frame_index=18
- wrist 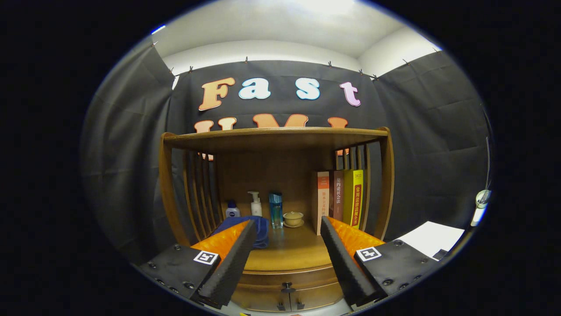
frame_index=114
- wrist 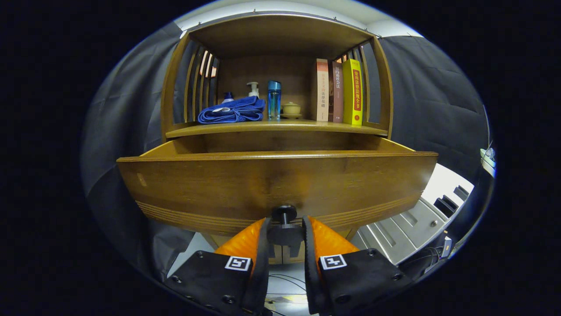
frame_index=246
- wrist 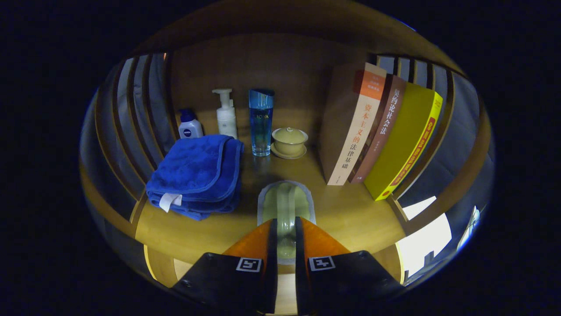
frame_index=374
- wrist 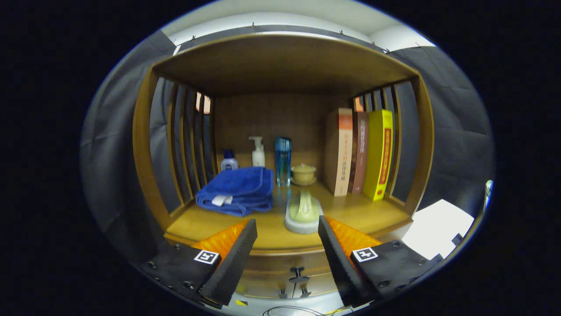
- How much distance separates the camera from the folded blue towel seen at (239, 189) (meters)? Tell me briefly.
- Maybe 0.317 m.
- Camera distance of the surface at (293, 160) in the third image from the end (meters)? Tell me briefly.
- About 0.131 m.
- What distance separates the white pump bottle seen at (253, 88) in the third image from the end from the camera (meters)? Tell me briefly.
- Somewhere near 0.506 m.
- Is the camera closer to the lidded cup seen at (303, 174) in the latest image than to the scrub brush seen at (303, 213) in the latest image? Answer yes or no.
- no
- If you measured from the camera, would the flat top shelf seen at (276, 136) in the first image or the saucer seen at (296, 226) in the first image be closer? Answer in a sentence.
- I'd say the flat top shelf.
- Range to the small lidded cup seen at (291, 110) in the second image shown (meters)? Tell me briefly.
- About 0.513 m from the camera.
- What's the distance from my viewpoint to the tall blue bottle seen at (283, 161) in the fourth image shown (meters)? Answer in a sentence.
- I'd estimate 0.473 m.
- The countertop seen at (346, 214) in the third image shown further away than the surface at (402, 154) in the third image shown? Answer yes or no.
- yes
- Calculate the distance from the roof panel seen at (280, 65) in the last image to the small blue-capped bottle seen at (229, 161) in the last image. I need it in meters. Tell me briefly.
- About 0.376 m, straight-line.
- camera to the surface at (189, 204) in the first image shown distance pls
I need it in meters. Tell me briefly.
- Roughly 0.337 m from the viewpoint.
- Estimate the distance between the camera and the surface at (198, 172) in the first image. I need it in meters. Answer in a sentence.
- The depth is 0.427 m.
